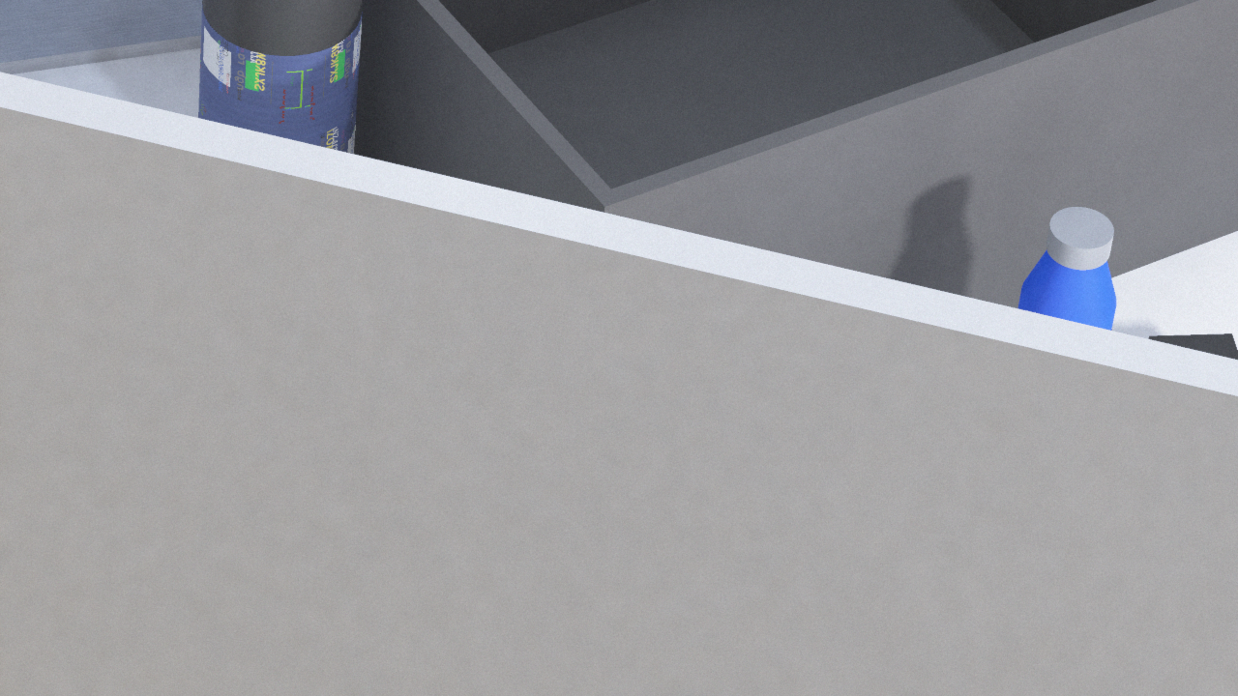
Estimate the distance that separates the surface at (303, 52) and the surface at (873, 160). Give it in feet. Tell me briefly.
approx 1 ft
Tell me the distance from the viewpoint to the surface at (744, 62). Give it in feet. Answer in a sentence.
It's roughly 9 ft from the lens.
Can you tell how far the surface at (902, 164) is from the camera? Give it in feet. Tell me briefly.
Approximately 8 ft.
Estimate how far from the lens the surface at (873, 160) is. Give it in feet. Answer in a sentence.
It's roughly 8 ft from the lens.
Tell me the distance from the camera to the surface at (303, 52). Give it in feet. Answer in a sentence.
I'd estimate 8 ft.
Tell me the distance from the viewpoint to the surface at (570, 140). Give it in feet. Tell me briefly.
8 ft.
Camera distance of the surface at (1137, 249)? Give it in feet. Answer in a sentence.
It's roughly 8 ft from the lens.
